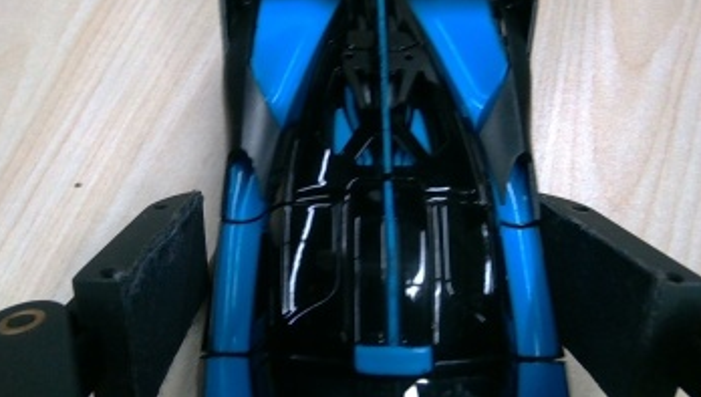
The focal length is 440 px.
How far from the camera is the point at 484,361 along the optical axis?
0.232 ft

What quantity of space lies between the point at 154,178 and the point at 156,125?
0.015 meters

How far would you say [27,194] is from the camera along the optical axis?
0.350ft

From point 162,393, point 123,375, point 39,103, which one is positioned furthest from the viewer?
point 39,103

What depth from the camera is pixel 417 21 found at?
0.083 meters

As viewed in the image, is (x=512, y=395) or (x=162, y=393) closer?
(x=512, y=395)

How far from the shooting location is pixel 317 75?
0.080 meters

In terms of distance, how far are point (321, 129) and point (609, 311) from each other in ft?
0.180

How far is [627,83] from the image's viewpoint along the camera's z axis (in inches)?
4.97

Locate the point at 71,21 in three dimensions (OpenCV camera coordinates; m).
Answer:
(-0.084, -0.053, 0.124)

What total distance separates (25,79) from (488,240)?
0.425 ft

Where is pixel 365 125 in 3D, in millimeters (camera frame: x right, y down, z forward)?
(3, -13, 77)

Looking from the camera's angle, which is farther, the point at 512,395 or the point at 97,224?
the point at 97,224

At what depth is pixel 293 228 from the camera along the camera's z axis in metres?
0.074

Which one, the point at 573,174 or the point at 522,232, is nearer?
the point at 522,232

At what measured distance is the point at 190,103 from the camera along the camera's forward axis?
0.118 meters

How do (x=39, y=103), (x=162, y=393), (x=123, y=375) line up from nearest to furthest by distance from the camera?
1. (x=123, y=375)
2. (x=162, y=393)
3. (x=39, y=103)

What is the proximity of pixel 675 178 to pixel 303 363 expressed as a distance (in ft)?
0.355

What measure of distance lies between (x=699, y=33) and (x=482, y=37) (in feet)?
0.309

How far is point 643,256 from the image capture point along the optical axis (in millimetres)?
67

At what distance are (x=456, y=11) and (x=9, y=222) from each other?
0.380ft

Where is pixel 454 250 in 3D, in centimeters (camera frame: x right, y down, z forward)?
(1.7, 0.9, 7.3)

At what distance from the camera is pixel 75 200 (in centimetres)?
10.7
